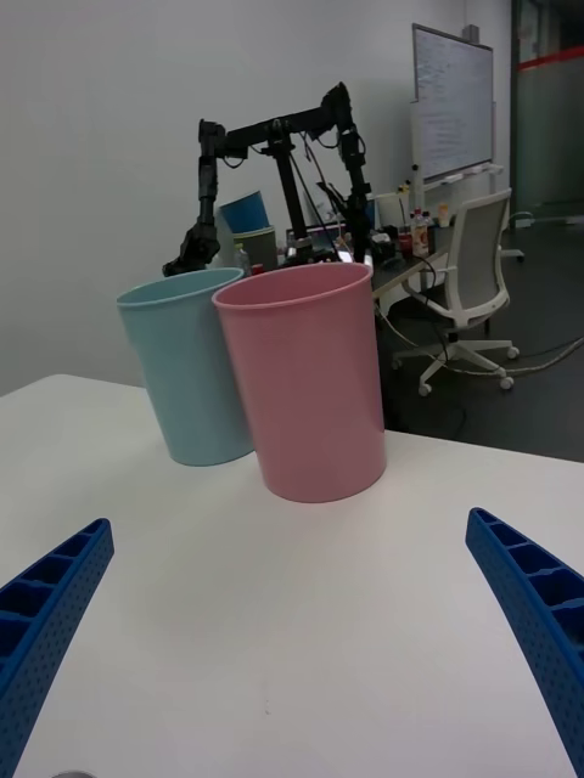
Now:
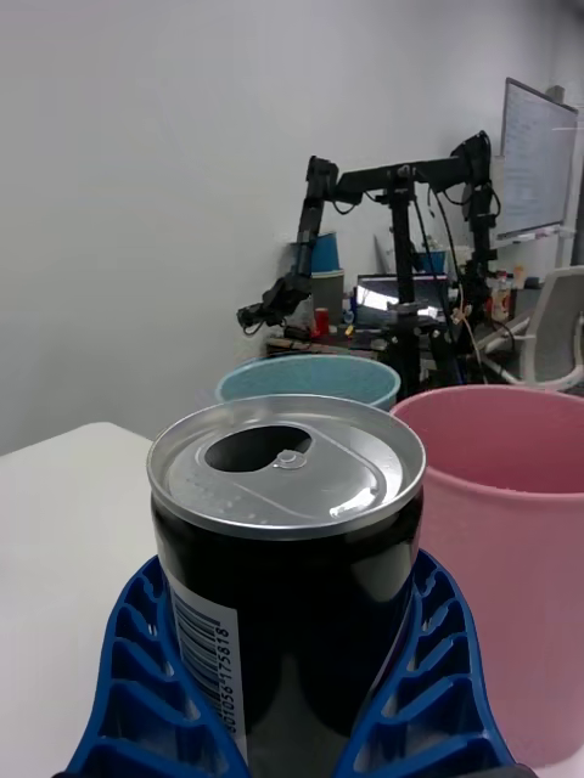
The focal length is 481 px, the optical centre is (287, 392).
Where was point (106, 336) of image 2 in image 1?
[56, 310]
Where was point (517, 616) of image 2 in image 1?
[295, 389]
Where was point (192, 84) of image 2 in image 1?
[101, 63]
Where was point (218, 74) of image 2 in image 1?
[125, 51]
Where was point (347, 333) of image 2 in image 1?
hidden
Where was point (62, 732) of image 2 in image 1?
[37, 538]
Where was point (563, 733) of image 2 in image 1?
[351, 471]
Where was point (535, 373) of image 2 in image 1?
[461, 301]
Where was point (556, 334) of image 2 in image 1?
[477, 263]
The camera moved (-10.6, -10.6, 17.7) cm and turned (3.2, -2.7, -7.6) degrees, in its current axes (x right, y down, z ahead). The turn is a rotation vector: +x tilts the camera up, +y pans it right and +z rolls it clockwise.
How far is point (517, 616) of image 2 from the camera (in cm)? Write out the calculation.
Match in image 1: (295, 389)
Lens distortion: small
Corrected for the turn = (295, 389) rotated by (-3.2, 2.7, 7.6) degrees = (316, 418)
Parallax in x = 316 - 517 = -201 px
Pixels from centre = 316 - 287 = 29 px
Depth = (focal length * move right - pixels from centre * move ahead) / parallax = (481 * (-10.6) - 29 * 17.7) / (-201) = (-5098.6 - 513.3) / (-201) = -5611.9 / (-201) = 27.9 cm
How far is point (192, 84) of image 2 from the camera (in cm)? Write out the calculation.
Match in image 1: (101, 63)
Lens distortion: too large to triangulate
Depth by eye ~ 158.1 cm
